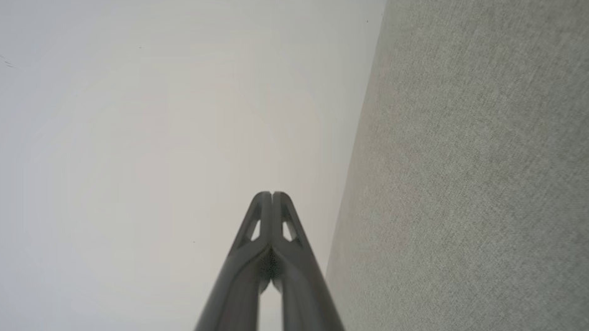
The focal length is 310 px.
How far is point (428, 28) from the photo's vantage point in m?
0.236

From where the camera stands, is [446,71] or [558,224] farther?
[446,71]

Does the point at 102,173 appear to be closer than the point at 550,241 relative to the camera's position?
No

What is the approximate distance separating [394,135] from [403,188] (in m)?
0.051

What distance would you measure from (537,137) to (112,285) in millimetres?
774

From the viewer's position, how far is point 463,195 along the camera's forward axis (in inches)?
7.94

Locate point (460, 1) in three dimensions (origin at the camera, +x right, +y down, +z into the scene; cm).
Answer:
(10.7, -10.6, 19.7)

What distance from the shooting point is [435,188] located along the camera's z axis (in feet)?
0.761

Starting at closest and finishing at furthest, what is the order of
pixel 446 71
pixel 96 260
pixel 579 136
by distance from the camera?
pixel 579 136 → pixel 446 71 → pixel 96 260

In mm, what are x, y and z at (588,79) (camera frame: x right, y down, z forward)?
(117, -34, 125)

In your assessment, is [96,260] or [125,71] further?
[96,260]

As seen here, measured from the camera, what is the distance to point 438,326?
23.3 cm

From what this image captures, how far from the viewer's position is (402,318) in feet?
0.942

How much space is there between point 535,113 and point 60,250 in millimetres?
770

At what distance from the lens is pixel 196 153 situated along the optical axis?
0.558 m

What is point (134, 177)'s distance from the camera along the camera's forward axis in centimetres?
55.5

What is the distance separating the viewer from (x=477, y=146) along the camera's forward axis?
0.188 metres

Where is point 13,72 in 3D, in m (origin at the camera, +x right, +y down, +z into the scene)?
(-0.452, -0.149, 0.437)

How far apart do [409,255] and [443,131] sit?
0.367 feet

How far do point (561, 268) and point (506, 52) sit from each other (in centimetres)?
10.7

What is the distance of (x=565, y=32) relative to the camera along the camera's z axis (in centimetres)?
13.2

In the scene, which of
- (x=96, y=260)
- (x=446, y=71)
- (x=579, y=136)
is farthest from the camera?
(x=96, y=260)
